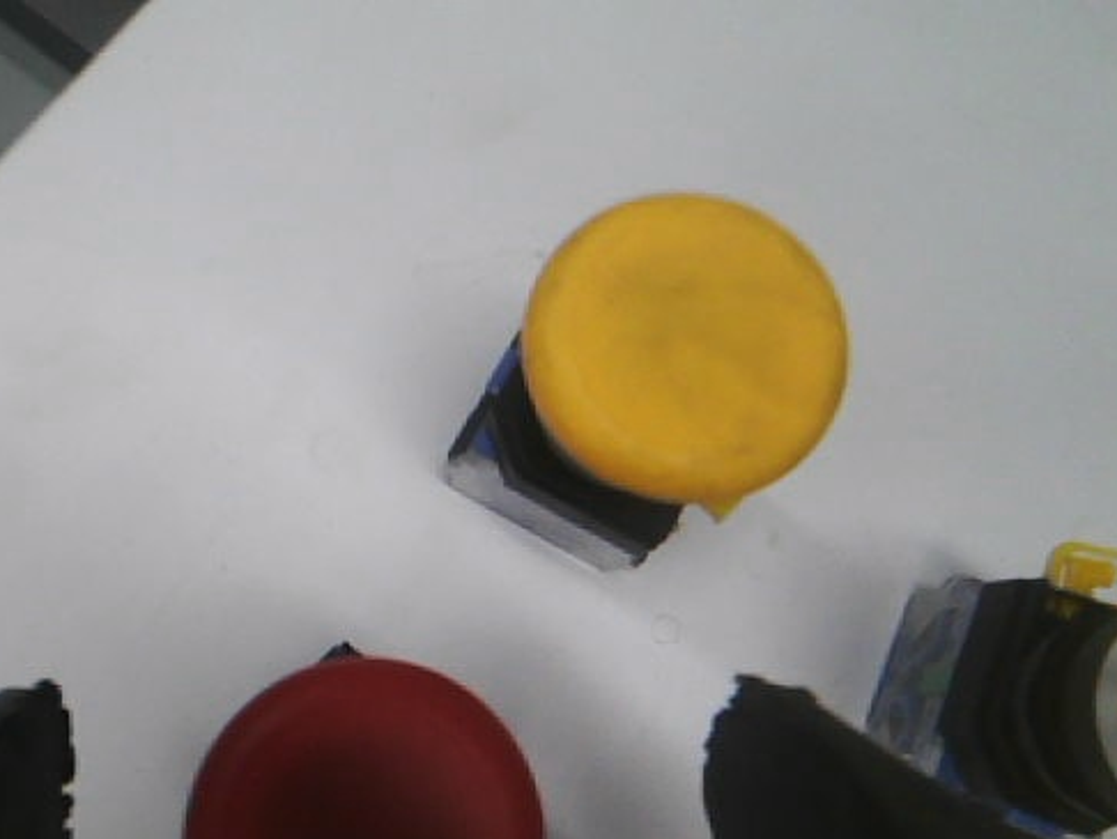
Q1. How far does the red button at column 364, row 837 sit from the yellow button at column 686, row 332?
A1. approx 0.067 m

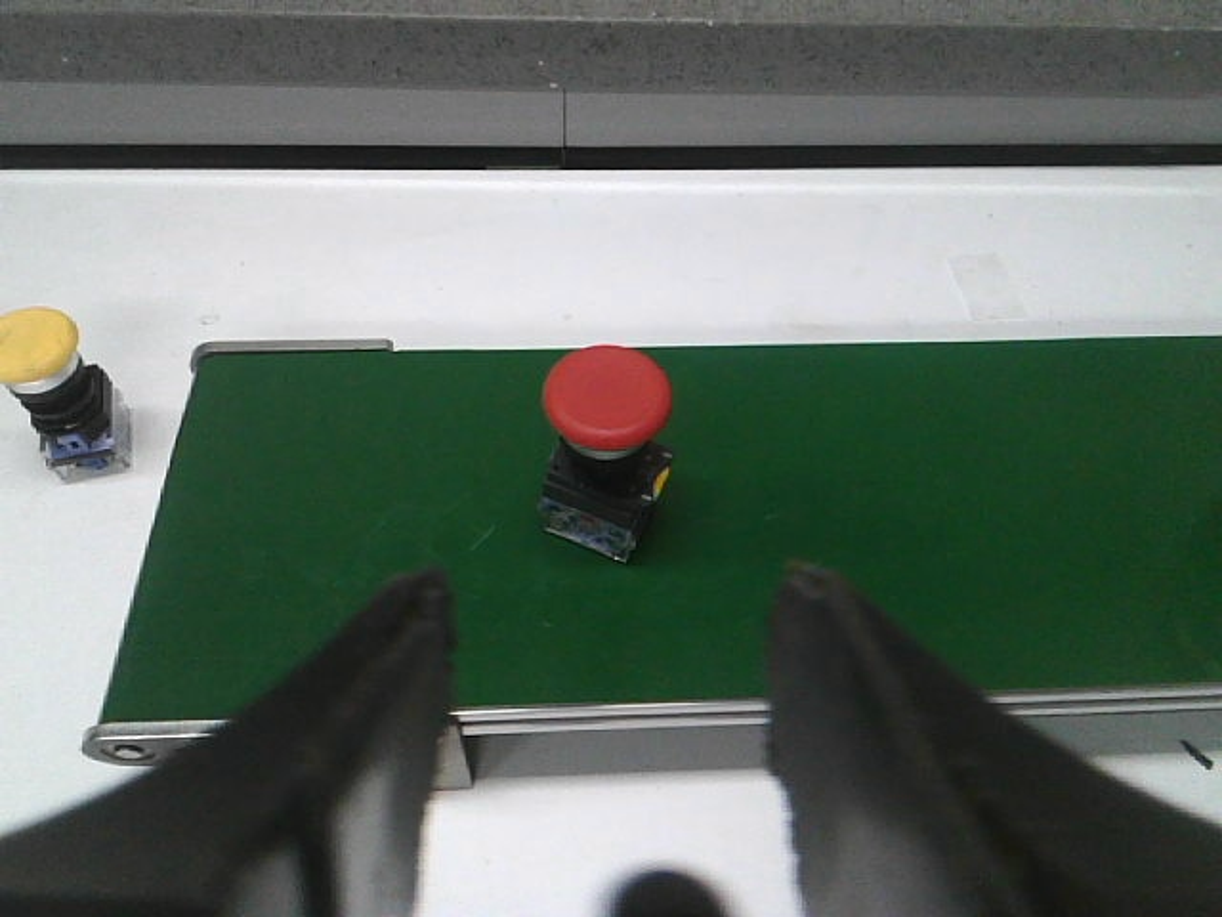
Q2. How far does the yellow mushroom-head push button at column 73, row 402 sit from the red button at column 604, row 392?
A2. approx 0.246 m

